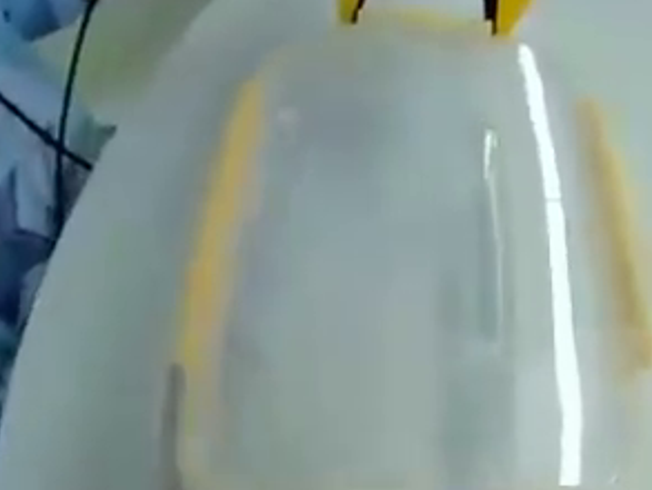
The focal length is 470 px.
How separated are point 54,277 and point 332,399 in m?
0.194

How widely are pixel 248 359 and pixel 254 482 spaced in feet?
0.183

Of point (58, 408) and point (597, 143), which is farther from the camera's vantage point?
point (597, 143)

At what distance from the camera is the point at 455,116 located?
28.6 cm

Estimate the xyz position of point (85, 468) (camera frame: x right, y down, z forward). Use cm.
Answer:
(-12.7, 10.2, 19.4)

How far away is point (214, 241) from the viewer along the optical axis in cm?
25.3

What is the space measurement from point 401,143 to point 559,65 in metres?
0.203

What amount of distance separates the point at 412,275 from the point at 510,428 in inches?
3.41

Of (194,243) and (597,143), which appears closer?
(194,243)

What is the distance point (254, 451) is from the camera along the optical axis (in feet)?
0.619

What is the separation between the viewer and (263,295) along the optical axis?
22.7 cm

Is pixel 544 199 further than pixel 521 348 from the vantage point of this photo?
Yes

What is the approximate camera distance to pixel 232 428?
19.5cm

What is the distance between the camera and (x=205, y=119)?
32.5 cm

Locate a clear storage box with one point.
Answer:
(406, 292)

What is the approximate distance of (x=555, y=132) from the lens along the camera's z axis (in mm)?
293

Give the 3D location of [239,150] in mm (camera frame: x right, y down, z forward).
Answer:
(-55, -60, 288)

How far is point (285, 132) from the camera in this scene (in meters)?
0.283
